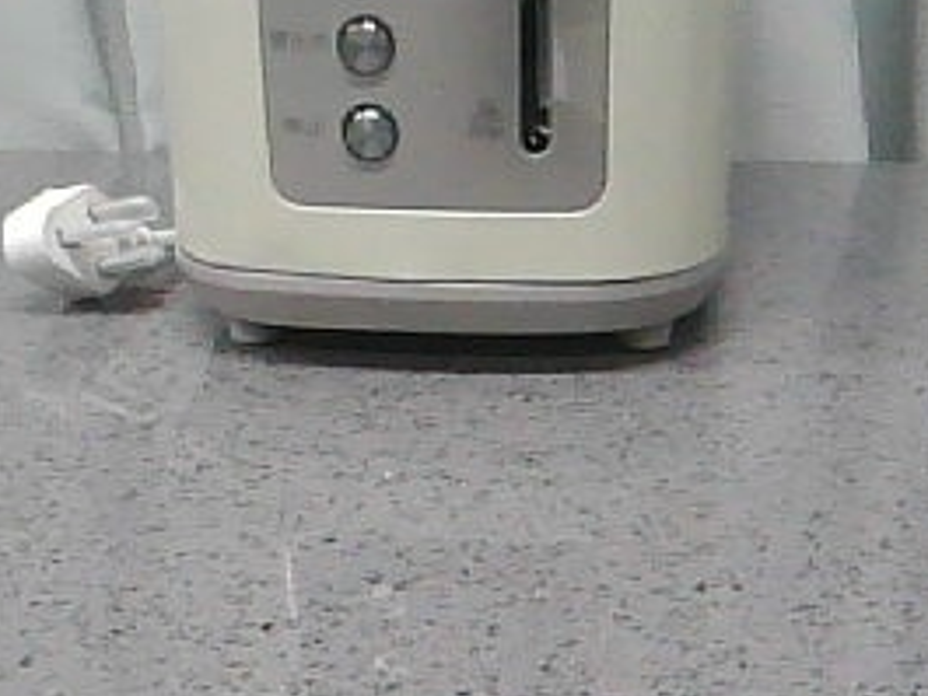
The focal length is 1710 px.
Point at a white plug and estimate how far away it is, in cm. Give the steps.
Pixel: (82, 239)
Edge pixels: (87, 187), (87, 295)
Size in the image = 295 − 187 = 108 px
Physical size ≈ 3.1 cm
Depth = focal length × physical size / size in the image = 1710 × 3.1 / 108 = 49.1 cm
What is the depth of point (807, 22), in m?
0.661
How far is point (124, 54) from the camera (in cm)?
66.7
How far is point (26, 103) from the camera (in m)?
0.674
